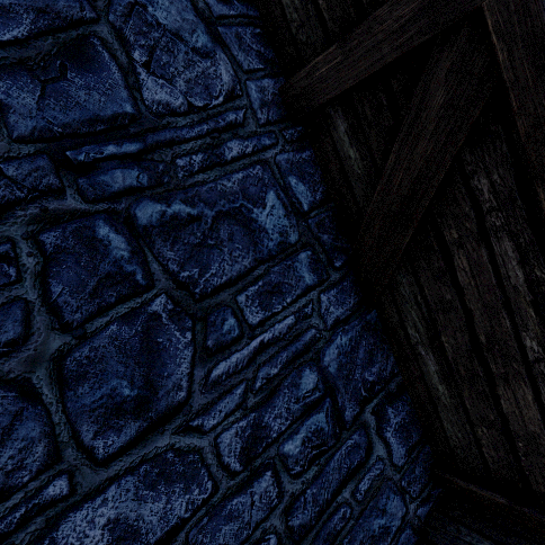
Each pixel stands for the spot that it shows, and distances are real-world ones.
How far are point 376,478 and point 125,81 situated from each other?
2735 mm

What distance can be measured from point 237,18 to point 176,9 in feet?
1.24

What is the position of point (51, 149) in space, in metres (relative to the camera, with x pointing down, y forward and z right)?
(-0.51, 1.47, -0.91)

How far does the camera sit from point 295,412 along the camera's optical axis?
2.12 metres

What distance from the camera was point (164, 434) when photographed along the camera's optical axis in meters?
1.71

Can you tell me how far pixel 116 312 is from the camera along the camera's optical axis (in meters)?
1.60

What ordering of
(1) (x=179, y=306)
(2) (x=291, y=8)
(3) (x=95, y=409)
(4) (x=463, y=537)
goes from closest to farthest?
(3) (x=95, y=409)
(1) (x=179, y=306)
(2) (x=291, y=8)
(4) (x=463, y=537)

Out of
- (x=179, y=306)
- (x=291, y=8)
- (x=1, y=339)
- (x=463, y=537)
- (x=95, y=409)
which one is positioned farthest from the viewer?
(x=463, y=537)

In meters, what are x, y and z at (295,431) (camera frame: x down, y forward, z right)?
(0.88, 2.11, 0.13)

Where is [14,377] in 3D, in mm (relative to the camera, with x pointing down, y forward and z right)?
(376, 1406, -947)

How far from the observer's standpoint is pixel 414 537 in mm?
2650

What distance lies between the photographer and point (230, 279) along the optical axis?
6.27ft

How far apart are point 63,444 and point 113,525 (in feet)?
1.32

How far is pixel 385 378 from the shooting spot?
2.56 m

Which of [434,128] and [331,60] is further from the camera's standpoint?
[331,60]

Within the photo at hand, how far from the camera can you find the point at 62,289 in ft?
4.89

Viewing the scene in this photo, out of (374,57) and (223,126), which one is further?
(223,126)

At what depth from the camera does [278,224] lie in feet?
6.88

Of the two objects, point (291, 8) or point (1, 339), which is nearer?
point (1, 339)

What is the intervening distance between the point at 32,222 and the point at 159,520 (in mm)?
1365

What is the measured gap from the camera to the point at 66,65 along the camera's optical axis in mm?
1500

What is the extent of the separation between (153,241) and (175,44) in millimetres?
1033

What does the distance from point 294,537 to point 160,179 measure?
6.59 feet
